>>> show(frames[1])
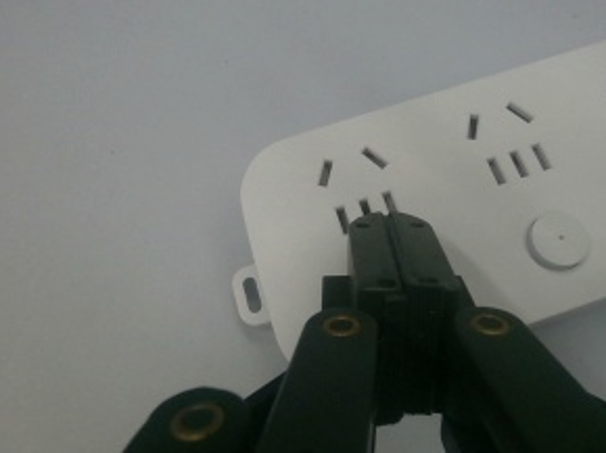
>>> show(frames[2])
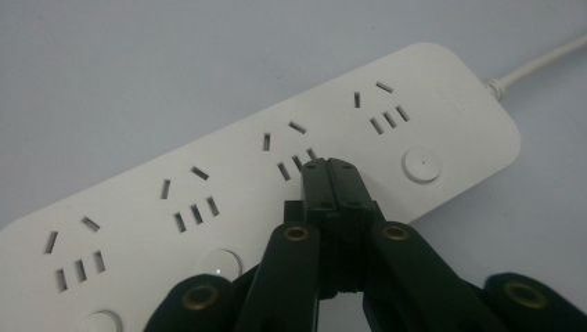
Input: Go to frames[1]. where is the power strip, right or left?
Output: right
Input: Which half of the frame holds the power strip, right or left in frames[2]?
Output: left
